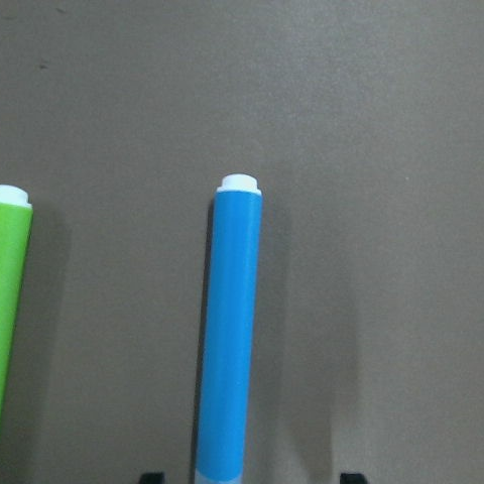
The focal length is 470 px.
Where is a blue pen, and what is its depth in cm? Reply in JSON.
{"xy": [238, 197], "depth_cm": 15.1}
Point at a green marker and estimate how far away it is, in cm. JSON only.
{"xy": [5, 214], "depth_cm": 14.7}
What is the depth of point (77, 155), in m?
0.163
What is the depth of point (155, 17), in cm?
16.6
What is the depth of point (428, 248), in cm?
16.7
